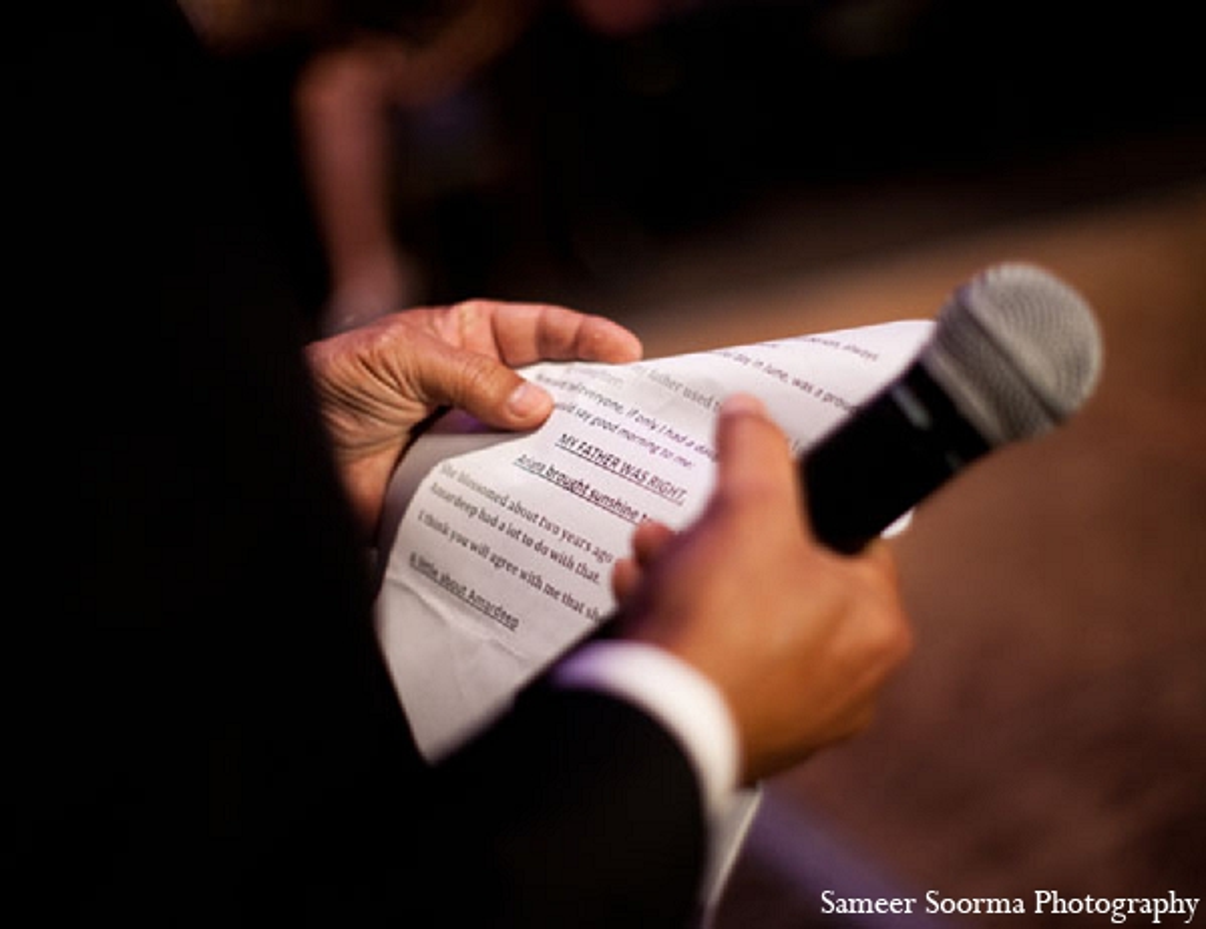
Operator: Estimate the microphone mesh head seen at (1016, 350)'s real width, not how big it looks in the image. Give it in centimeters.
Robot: Best guess: 5.1 cm.
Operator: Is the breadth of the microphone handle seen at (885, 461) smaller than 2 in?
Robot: yes
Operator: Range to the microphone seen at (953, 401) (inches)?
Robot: It's 15.4 in away.
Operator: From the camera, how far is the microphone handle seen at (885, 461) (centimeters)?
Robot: The microphone handle seen at (885, 461) sits about 39.6 cm away.
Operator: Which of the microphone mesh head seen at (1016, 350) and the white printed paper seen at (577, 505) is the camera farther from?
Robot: The white printed paper is the more distant one.
